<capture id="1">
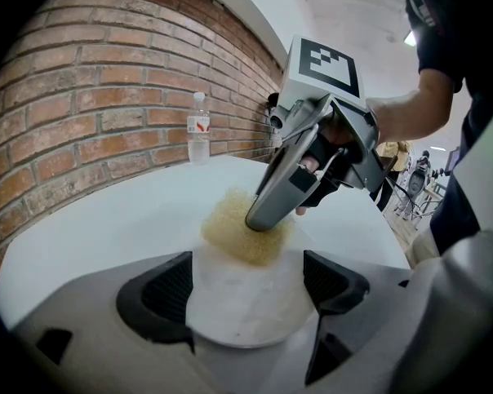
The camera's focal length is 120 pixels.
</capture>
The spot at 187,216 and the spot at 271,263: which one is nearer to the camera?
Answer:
spot at 271,263
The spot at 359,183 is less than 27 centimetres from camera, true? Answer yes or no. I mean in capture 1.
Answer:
Yes
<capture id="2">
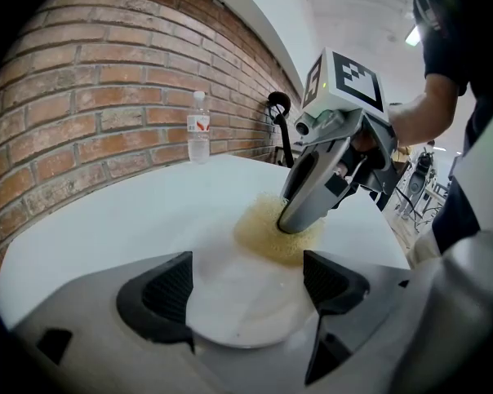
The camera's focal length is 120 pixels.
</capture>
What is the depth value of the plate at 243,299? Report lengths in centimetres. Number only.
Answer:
9
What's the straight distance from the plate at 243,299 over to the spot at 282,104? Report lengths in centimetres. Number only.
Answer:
90
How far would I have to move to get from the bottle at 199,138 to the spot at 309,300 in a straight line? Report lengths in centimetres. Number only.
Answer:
42
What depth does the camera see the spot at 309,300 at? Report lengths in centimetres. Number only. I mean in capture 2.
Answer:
8
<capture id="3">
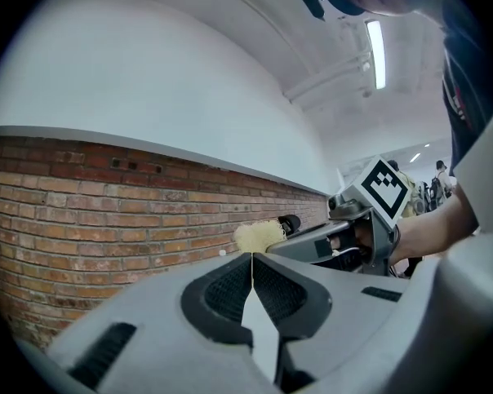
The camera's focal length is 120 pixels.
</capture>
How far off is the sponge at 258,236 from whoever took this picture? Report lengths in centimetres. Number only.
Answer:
16
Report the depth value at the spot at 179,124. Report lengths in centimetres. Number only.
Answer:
45
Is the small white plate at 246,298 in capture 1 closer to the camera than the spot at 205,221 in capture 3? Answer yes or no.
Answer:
Yes
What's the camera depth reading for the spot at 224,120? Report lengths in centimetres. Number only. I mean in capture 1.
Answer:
50
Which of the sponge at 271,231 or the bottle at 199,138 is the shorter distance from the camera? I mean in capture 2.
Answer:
sponge
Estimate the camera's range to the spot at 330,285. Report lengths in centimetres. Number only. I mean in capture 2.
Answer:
4
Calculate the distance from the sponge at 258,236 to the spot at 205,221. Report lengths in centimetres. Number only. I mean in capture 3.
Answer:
53
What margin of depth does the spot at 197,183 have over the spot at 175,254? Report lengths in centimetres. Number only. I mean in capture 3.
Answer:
13
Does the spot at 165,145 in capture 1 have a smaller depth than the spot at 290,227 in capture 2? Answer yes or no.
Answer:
No
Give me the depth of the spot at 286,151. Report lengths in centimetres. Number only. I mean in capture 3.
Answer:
111
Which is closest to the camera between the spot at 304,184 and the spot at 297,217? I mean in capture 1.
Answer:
spot at 304,184
